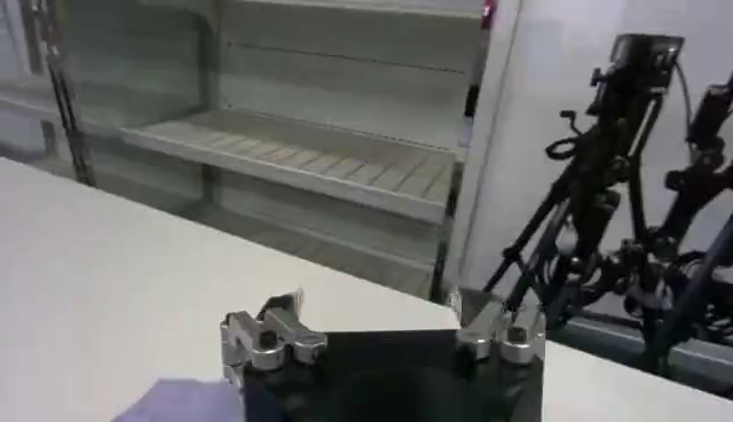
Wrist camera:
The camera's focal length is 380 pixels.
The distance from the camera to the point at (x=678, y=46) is 0.54 m.
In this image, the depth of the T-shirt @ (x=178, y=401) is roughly 0.25 m.
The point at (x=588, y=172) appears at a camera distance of 0.67 m.
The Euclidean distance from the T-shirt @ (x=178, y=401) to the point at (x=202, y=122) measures 1.07 m.
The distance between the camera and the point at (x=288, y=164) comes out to 0.88 m.
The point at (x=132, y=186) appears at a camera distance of 1.09 m.
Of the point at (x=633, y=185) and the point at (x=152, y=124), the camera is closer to the point at (x=633, y=185).
